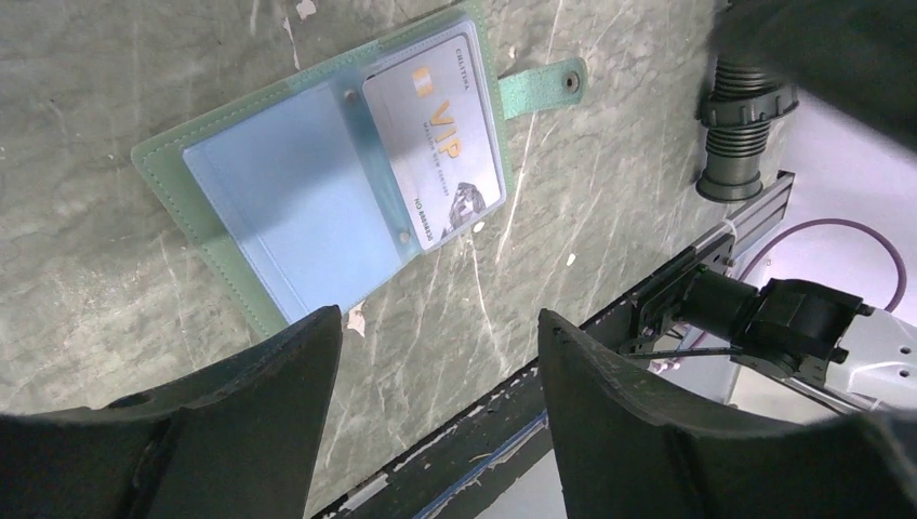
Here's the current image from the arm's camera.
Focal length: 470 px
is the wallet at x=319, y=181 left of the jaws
yes
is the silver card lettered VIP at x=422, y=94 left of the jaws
yes
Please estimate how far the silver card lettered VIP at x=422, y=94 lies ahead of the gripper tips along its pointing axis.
10.2 cm
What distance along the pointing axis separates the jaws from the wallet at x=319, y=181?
6.3 cm
